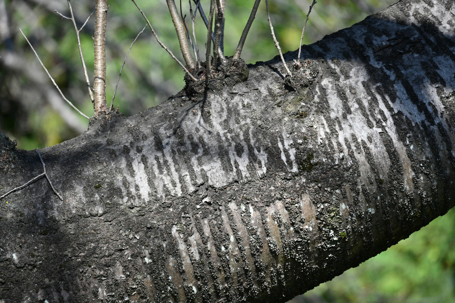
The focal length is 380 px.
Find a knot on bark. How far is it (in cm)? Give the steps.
Location: (218, 78)
Edge pixels: (184, 88), (247, 67)
Apparent span = √((247 - 184)² + (88 - 67)²) = 66 px
Actual span ≈ 10.0 cm
Distance = focal length · actual span / apparent span = 380 · 10.0 / 66 = 57.6 cm
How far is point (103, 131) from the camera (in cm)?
56.1
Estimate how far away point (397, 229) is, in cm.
53.4
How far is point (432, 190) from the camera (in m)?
0.52
